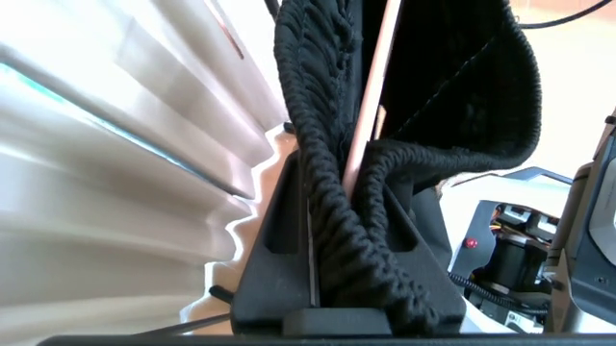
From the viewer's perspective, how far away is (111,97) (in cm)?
60.9

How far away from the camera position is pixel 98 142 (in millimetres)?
616

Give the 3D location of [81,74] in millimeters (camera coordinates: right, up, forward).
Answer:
(-398, 177, 550)

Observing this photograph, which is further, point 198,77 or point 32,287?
point 198,77

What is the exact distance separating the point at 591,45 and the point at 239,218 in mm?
1553

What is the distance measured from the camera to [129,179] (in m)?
0.76

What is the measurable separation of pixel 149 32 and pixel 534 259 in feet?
3.66

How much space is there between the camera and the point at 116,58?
0.63 metres

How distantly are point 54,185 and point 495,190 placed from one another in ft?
3.58

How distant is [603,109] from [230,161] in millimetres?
1374

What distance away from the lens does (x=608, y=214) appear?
327mm

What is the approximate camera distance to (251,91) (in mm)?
1112

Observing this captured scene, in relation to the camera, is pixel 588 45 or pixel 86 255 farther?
pixel 588 45

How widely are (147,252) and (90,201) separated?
265 mm

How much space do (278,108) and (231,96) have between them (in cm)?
26.0

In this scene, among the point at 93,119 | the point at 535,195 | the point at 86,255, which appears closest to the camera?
the point at 93,119

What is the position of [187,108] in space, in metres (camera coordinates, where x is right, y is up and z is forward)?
(-0.327, 0.183, 0.863)

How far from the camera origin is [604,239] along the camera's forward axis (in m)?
0.32

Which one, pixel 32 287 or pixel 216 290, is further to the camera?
pixel 216 290

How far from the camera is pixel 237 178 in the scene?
3.805ft

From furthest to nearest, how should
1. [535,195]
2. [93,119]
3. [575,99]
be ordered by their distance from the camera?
[575,99]
[535,195]
[93,119]

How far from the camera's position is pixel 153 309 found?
1043 mm

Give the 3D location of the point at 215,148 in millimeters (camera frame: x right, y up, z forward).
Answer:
(-299, 85, 1038)
